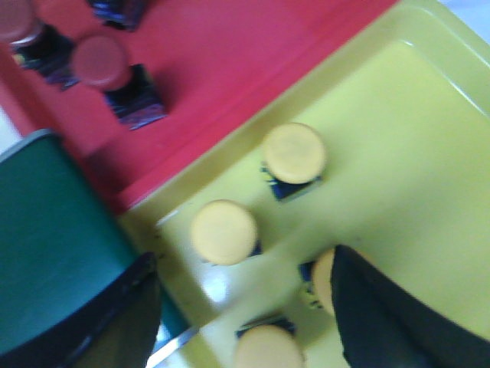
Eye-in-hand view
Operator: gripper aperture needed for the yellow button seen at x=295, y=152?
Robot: To grasp the yellow button seen at x=295, y=152, the gripper must open about 1.4 in.
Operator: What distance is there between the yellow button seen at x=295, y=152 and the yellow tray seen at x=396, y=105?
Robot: From the yellow button seen at x=295, y=152 to the yellow tray seen at x=396, y=105 it is 5.0 in.
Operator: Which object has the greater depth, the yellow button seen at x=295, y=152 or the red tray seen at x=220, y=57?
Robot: Of the yellow button seen at x=295, y=152 and the red tray seen at x=220, y=57, the one sitting further away is the red tray.
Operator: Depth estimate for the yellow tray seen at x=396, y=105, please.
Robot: Measured from the camera, the yellow tray seen at x=396, y=105 is 11.9 in away.
